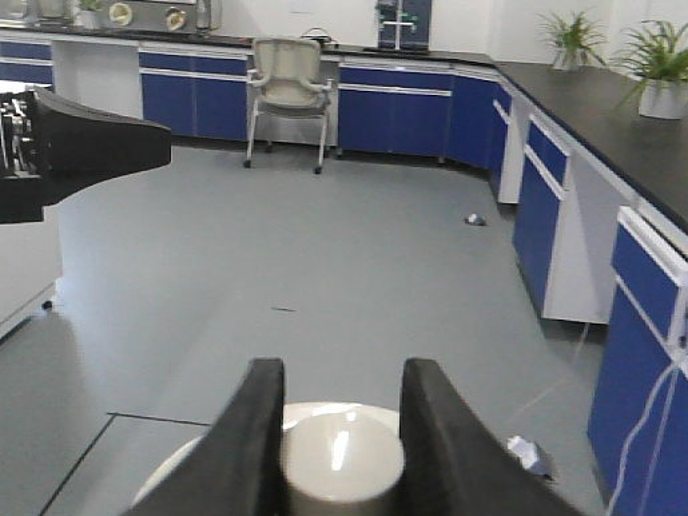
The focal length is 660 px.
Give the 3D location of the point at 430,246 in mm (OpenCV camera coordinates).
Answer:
(406, -52, 3055)

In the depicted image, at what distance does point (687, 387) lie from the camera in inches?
43.98

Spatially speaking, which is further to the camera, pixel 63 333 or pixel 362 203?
pixel 362 203

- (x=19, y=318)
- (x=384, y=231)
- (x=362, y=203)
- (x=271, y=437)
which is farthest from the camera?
(x=362, y=203)

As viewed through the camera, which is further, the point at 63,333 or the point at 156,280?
the point at 156,280

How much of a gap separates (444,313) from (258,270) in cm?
80.9

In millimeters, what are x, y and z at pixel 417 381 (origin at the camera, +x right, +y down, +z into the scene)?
(12, 20, 106)

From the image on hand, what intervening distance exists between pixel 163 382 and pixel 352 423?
6.374ft

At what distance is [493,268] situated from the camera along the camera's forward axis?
9.317ft

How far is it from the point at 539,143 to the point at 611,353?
3.700 ft

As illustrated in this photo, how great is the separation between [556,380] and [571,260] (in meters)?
0.399

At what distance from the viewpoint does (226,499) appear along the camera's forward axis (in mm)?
74

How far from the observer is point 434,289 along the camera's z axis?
8.577 ft

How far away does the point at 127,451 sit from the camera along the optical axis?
1664 mm

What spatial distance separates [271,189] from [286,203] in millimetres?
311

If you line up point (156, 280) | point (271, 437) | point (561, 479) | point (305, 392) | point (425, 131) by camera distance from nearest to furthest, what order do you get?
1. point (271, 437)
2. point (561, 479)
3. point (305, 392)
4. point (156, 280)
5. point (425, 131)

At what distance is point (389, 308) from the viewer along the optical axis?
96.78 inches

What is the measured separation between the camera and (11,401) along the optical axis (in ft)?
6.068

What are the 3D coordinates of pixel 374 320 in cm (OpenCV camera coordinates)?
(11.2, 22.4, 236.7)

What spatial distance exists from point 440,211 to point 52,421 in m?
2.301

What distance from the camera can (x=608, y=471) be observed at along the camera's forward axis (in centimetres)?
148.1

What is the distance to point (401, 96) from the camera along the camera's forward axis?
4117mm

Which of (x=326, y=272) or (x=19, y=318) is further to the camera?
(x=326, y=272)
